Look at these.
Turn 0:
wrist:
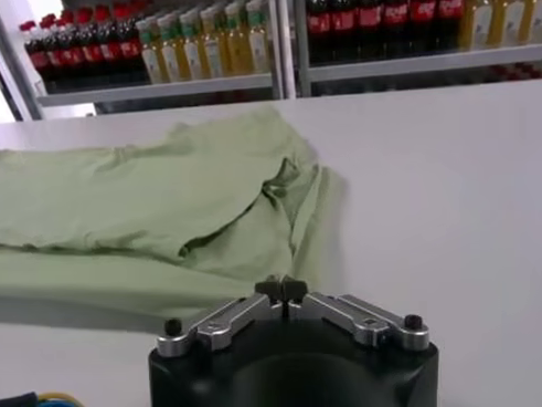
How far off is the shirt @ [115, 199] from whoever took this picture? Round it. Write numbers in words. sixteen inches
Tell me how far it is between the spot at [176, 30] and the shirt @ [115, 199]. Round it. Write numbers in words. thirty-six inches
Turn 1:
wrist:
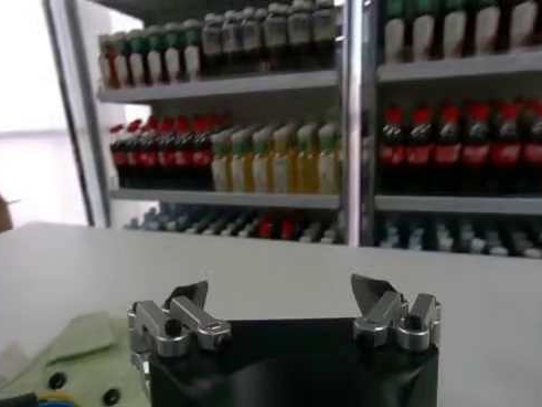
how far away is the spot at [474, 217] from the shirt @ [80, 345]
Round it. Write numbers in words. forty-six inches
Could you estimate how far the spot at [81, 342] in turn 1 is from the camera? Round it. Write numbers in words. fifteen inches
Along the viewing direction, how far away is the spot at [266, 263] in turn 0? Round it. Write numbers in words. eleven inches
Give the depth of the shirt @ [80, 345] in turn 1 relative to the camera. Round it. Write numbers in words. fifteen inches
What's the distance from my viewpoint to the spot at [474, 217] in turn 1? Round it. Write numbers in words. forty-six inches
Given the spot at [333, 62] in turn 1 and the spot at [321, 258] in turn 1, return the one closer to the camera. the spot at [321, 258] in turn 1
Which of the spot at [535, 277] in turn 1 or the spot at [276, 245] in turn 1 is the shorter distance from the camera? the spot at [535, 277] in turn 1
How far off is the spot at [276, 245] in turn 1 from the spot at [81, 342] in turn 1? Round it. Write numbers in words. twelve inches
